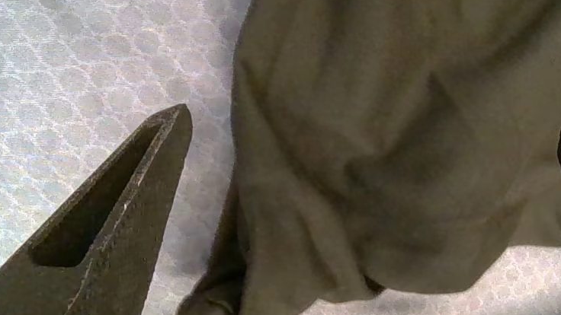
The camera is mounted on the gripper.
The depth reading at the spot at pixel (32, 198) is 6.3 in.
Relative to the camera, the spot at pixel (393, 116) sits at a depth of 6.7 in.
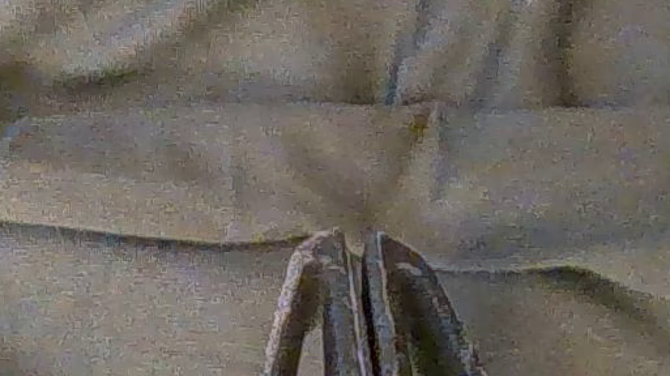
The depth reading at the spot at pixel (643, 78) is 5.4 in.
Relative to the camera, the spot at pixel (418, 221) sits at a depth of 5.5 in.
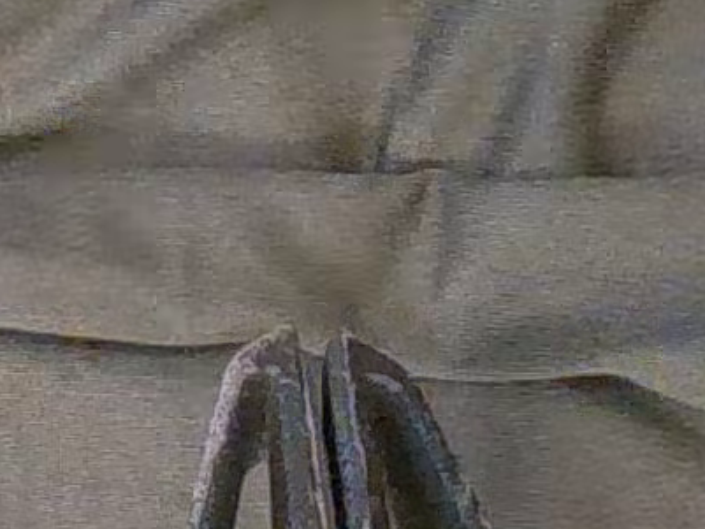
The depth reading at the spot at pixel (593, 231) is 5.9 in.
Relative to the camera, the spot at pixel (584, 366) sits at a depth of 5.7 in.
